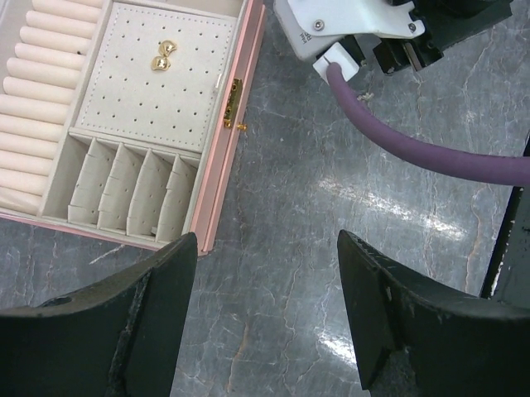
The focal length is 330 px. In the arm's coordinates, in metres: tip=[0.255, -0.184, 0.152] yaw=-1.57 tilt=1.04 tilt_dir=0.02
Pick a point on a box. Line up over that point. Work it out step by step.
Box: pixel (118, 146)
Spot straight below the gripper: (272, 246)
Gap right in the image ≈ -0.105 m
Gap up in the image ≈ 0.067 m
Image right, in the arm's axes = (cos(yaw), sin(yaw)) = (cos(-1.57), sin(-1.57)) = (0.001, -1.000)
Image up, in the arm's axes = (-sin(yaw), cos(yaw)) = (1.000, 0.001)
Move = gap right × image right + gap up × image up = -0.105 × (0.001, -1.000) + 0.067 × (1.000, 0.001) = (0.067, 0.105) m
Target = tip + move = (0.255, -0.184) + (0.067, 0.105) = (0.322, -0.079) m
Distance to move = √(0.067² + 0.105²) = 0.125 m
Lined up before the move (within 0.02 m)? 0.125 ≥ 0.02, so no
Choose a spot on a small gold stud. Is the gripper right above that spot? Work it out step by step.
Small gold stud: pixel (161, 62)
Spot straight below the gripper: (272, 246)
Gap right in the image ≈ -0.079 m
Gap up in the image ≈ 0.130 m
Image right, in the arm's axes = (cos(yaw), sin(yaw)) = (cos(-1.57), sin(-1.57)) = (0.001, -1.000)
Image up, in the arm's axes = (-sin(yaw), cos(yaw)) = (1.000, 0.001)
Move = gap right × image right + gap up × image up = -0.079 × (0.001, -1.000) + 0.130 × (1.000, 0.001) = (0.130, 0.079) m
Target = tip + move = (0.255, -0.184) + (0.130, 0.079) = (0.385, -0.105) m
Distance to move = √(0.130² + 0.079²) = 0.152 m
Lined up (within 0.02 m)? 0.152 ≥ 0.02, so no
